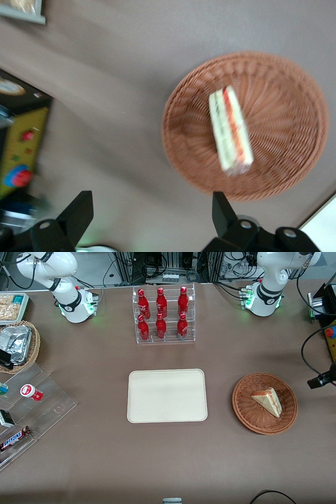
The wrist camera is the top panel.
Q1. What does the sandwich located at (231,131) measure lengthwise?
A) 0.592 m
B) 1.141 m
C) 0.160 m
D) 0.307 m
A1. C

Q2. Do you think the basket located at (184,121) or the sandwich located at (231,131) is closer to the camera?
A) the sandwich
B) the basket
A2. A

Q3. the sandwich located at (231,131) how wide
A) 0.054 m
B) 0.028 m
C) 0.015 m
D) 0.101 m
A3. A

